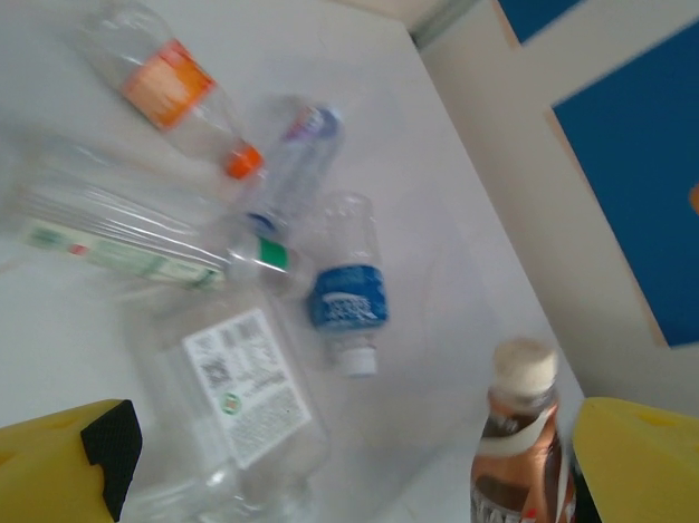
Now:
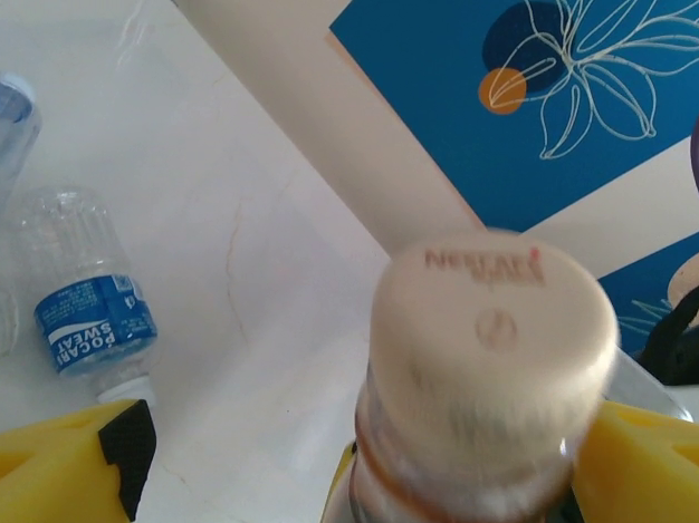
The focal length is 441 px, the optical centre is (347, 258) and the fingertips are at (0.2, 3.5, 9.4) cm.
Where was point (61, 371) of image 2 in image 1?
[322, 324]
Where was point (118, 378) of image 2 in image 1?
[358, 344]
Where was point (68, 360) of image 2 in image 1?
[332, 317]
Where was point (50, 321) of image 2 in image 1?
[330, 286]
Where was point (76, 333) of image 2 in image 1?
[344, 299]
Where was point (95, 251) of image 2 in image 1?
[365, 246]
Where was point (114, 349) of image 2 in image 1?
[364, 320]
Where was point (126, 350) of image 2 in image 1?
[368, 325]
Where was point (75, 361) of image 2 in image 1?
[336, 320]
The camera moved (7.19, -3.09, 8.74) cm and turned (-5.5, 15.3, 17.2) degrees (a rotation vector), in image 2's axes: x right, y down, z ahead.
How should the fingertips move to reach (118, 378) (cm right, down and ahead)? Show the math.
In image 1: (358, 344)
Lens distortion: small
With the camera's turn undone = (358, 344) rotated by (5.5, -15.3, -17.2) degrees = (260, 313)
Shift in x = 260 - 118 = 142 px
Pixels from centre = 260 - 347 = -87 px
Depth = (focal length * move right - pixels from centre * move ahead) / shift = (441 * 7.19 - (-87) * 8.74) / 142 = (3170.79 - (-760.38)) / 142 = 3931.17 / 142 = 27.7 cm
Right of the camera: about -14.6 cm
Down from the camera: about 7.7 cm
From the fingertips = (right, down, depth) - fingertips = (-14.6, 7.7, 27.7) - (0.2, 3.5, 9.4) = (-14.8, 4.2, 18.3) cm
Is that point where the fingertips would close? no
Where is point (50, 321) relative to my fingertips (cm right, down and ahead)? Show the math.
In image 1: (330, 286)
Lens distortion: small
With the camera's turn undone = (330, 286) rotated by (5.5, -15.3, -17.2) degrees = (213, 266)
Shift in x = 213 - 50 = 163 px
Pixels from centre = 213 - 347 = -134 px
Depth = (focal length * move right - pixels from centre * move ahead) / shift = (441 * 7.19 - (-134) * 8.74) / 163 = (3170.79 - (-1171.16)) / 163 = 4341.95 / 163 = 26.6 cm
Right of the camera: about -18.2 cm
Down from the camera: about 3.9 cm
From the fingertips = (right, down, depth) - fingertips = (-18.2, 3.9, 26.6) - (0.2, 3.5, 9.4) = (-18.4, 0.4, 17.2) cm
Is that point where the fingertips would close? no
